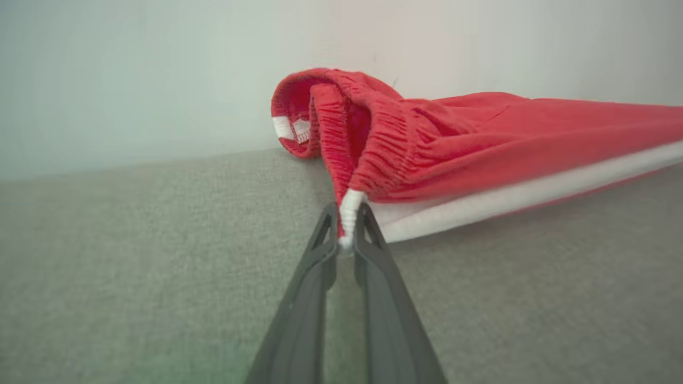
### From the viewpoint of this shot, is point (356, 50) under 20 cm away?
nope

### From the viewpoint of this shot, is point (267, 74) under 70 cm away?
yep

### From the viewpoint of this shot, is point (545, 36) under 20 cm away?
nope

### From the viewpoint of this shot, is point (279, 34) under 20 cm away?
nope

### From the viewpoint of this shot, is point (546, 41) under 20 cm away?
nope

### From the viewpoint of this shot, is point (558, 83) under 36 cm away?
nope

